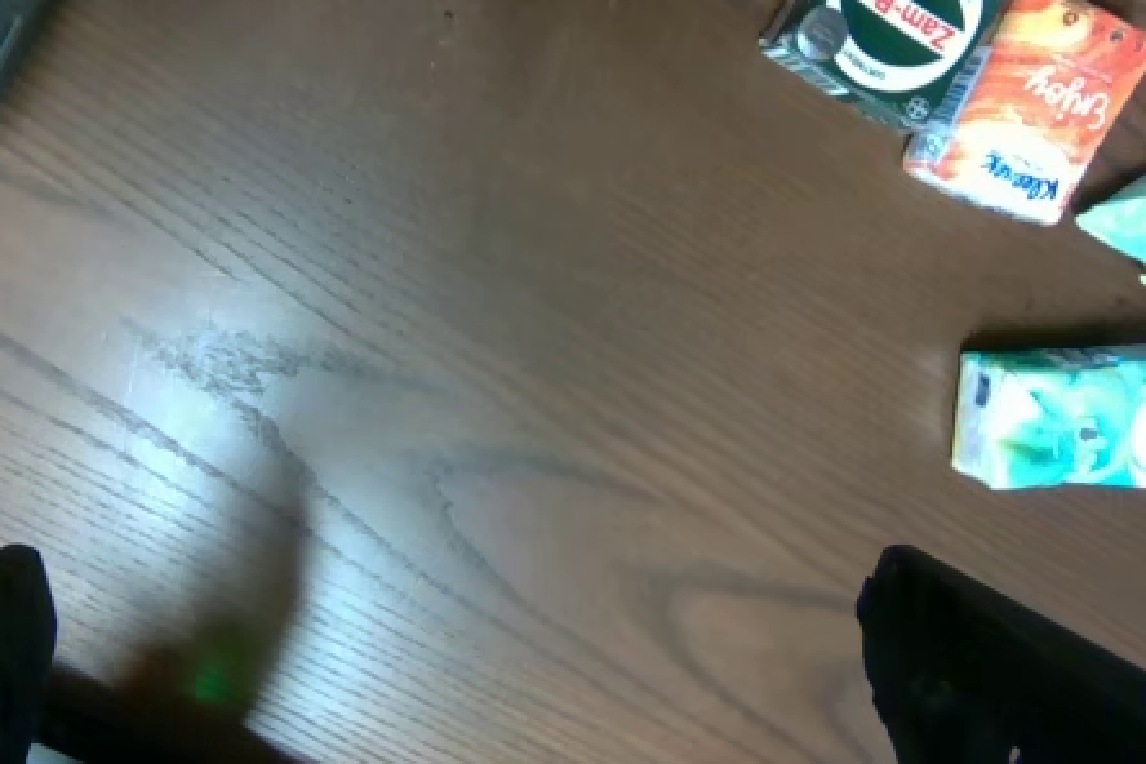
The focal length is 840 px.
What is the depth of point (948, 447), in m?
0.352
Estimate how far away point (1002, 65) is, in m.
0.291
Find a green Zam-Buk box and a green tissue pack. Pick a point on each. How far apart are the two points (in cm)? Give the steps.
Green Zam-Buk box: pixel (894, 6), depth ≈ 28.8 cm
Green tissue pack: pixel (1067, 414), depth ≈ 31.9 cm
Offset across the image ≈ 16.8 cm
Depth offset = 31.9 − 28.8 = 3.1 cm
Total distance = √(offset across the image² + depth offset²) = √(16.8² + 3.1²) = 17.1 cm
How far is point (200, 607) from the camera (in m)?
0.357
